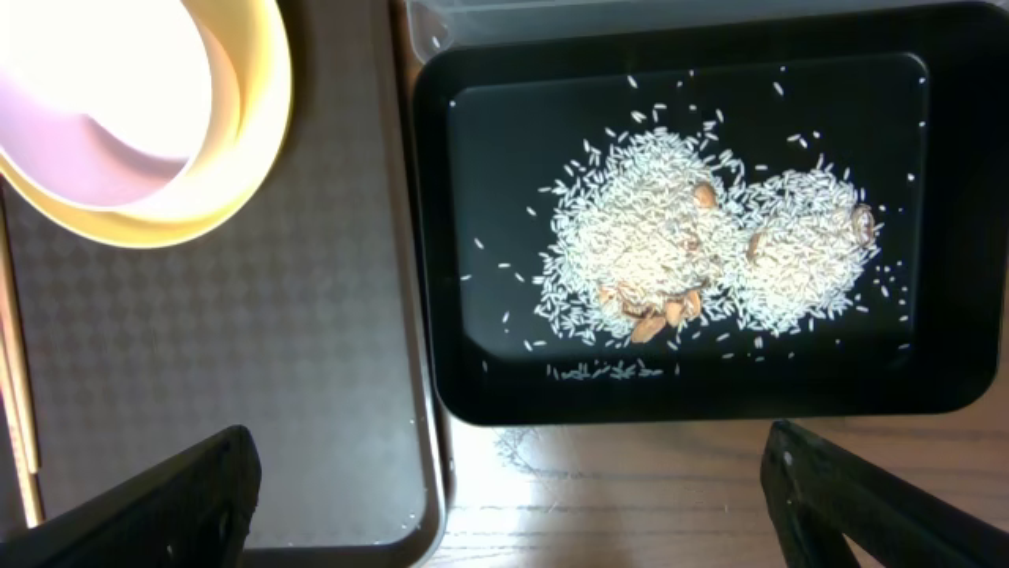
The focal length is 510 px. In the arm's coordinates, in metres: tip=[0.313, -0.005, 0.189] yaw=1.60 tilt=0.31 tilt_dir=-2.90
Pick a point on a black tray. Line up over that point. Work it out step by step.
Black tray: pixel (899, 68)
Going straight down, the gripper lands at: (525, 299)
Offset right in the picture: about 0.190 m
Offset up in the picture: about 0.123 m
Picture right, in the arm's axes = (cos(yaw), sin(yaw)) = (cos(1.60), sin(1.60)) = (-0.029, 1.000)
Picture up, in the arm's axes = (-sin(yaw), cos(yaw)) = (-1.000, -0.029)
Move = offset right * picture right + offset up * picture up = 0.190 * (-0.029, 1.000) + 0.123 * (-1.000, -0.029) = (-0.129, 0.186) m
Target = tip + move = (0.313, -0.005) + (-0.129, 0.186) = (0.184, 0.181) m
Distance to move = sqrt((-0.129)^2 + 0.186^2) = 0.226 m
Lined up to begin with (within 0.02 m)? 0.226 >= 0.02, so no
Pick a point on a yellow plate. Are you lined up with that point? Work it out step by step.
Yellow plate: pixel (243, 22)
Going straight down, the gripper lands at: (525, 299)
Offset right in the picture: about -0.152 m
Offset up in the picture: about 0.148 m
Picture right, in the arm's axes = (cos(yaw), sin(yaw)) = (cos(1.60), sin(1.60)) = (-0.029, 1.000)
Picture up, in the arm's axes = (-sin(yaw), cos(yaw)) = (-1.000, -0.029)
Move = offset right * picture right + offset up * picture up = -0.152 * (-0.029, 1.000) + 0.148 * (-1.000, -0.029) = (-0.144, -0.156) m
Target = tip + move = (0.313, -0.005) + (-0.144, -0.156) = (0.169, -0.161) m
Distance to move = sqrt((-0.144)^2 + (-0.156)^2) = 0.212 m
Lined up (within 0.02 m)? 0.212 >= 0.02, so no
